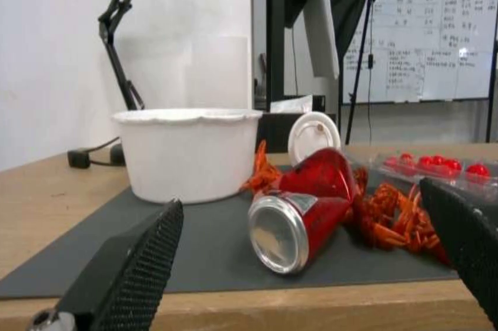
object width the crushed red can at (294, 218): 6.9 centimetres
